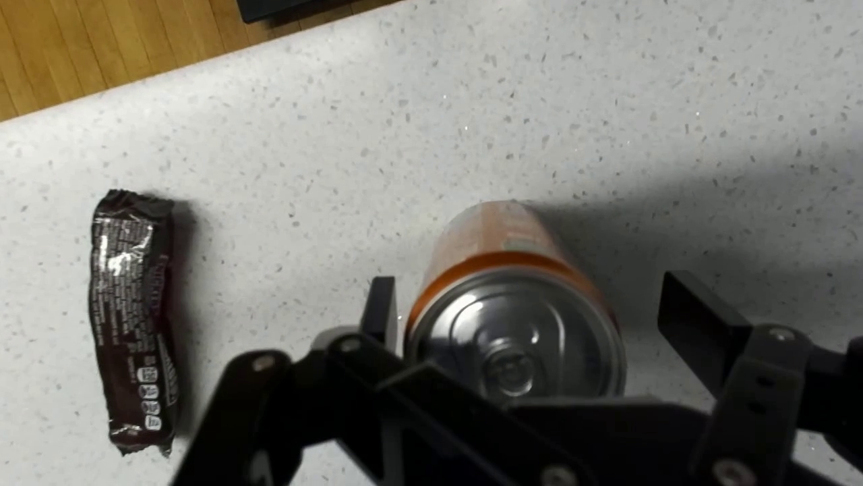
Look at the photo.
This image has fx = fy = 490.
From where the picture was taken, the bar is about 8 in away.
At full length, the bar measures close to 5 in.
